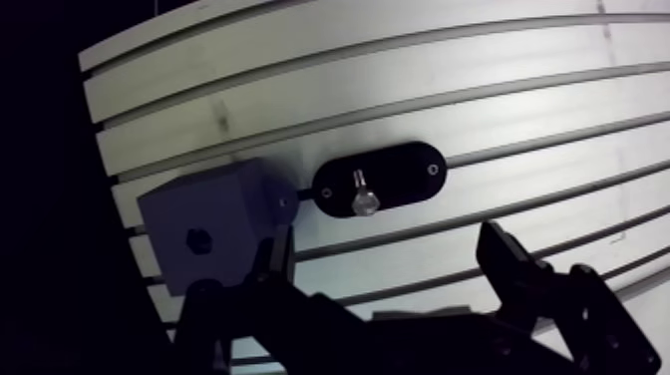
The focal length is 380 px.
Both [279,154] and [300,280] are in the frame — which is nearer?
[279,154]

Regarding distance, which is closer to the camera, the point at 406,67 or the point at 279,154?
the point at 406,67

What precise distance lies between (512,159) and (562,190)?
2.57 inches

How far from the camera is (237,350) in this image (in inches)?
13.38

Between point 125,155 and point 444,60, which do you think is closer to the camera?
point 444,60

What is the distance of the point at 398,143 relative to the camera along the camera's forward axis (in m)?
0.287

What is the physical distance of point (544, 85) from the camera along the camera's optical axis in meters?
0.274

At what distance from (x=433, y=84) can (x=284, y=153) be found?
12.6cm

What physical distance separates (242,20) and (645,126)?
0.383 metres

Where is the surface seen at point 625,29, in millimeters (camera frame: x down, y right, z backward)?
(-150, 283, -247)

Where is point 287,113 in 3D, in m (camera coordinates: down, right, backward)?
(-0.059, -0.025, -0.286)

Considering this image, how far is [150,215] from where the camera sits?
237 mm

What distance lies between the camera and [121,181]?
0.317 m

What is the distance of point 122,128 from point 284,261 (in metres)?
0.239

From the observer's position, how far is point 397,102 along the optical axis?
0.921 ft

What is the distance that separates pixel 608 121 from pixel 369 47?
22.7 centimetres

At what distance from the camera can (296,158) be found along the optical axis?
0.295m

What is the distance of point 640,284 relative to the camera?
299 millimetres

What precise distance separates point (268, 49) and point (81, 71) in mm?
178

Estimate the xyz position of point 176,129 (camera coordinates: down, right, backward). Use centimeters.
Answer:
(-5.1, -11.7, -29.4)

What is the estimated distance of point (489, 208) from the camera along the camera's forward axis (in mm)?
295
